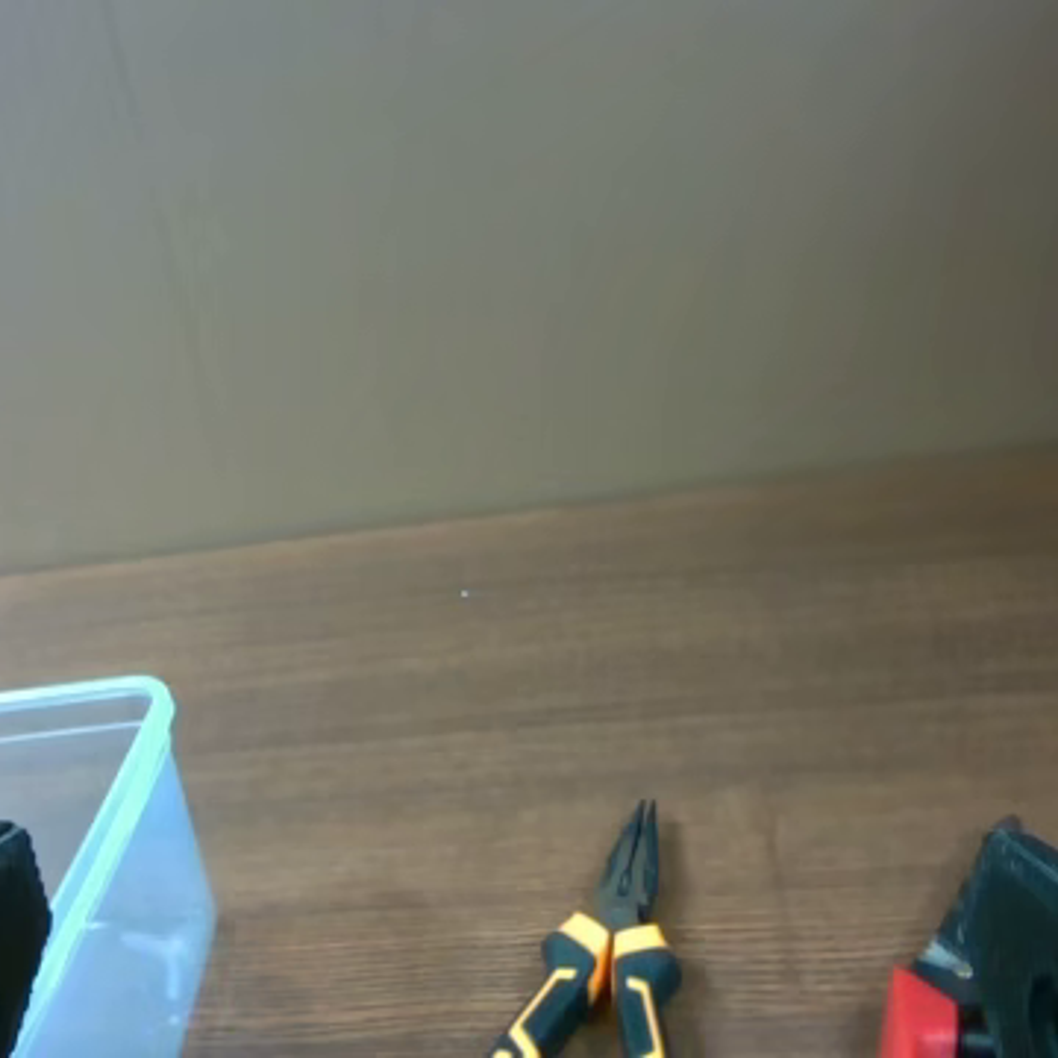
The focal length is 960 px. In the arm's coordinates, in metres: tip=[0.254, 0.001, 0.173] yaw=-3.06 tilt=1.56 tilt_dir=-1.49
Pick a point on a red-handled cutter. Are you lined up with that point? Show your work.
Red-handled cutter: at (927, 1012)
Going straight down, the gripper lands: below the image
Offset right in the image ≈ 0.091 m
Offset up in the image ≈ 0.109 m
Image right, in the arm's axes = (cos(yaw), sin(yaw)) = (cos(-3.06), sin(-3.06)) = (-0.997, -0.082)
Image up, in the arm's axes = (-sin(yaw), cos(yaw)) = (0.082, -0.997)
Move = offset right × image right + offset up × image up = 0.091 × (-0.997, -0.082) + 0.109 × (0.082, -0.997) = (-0.082, -0.116) m
New position = tip + move = (0.254, 0.001) + (-0.082, -0.116) = (0.172, -0.115) m
Distance to move = √((-0.082)² + (-0.116)²) = 0.142 m
Lined up (within 0.02 m)? 0.142 ≥ 0.02, so no
